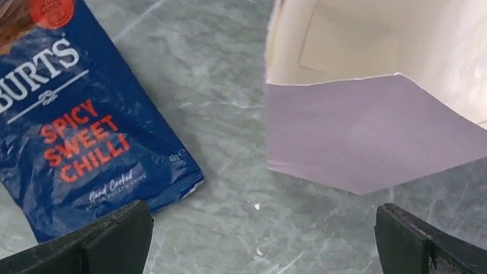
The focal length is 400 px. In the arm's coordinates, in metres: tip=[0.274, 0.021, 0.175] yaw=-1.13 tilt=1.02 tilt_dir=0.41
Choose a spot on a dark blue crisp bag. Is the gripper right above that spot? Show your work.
Dark blue crisp bag: pixel (45, 96)
Where the gripper would land: (265, 211)
Offset right in the picture ≈ -0.158 m
Offset up in the picture ≈ 0.081 m
Picture right, in the arm's axes = (cos(yaw), sin(yaw)) = (cos(-1.13), sin(-1.13)) = (0.427, -0.904)
Picture up, in the arm's axes = (-sin(yaw), cos(yaw)) = (0.904, 0.427)
Move = offset right × picture right + offset up × picture up = -0.158 × (0.427, -0.904) + 0.081 × (0.904, 0.427) = (0.006, 0.177) m
New position = tip + move = (0.274, 0.021) + (0.006, 0.177) = (0.280, 0.198) m
Distance to move = √(0.006² + 0.177²) = 0.177 m
Lined up (within 0.02 m)? 0.177 ≥ 0.02, so no
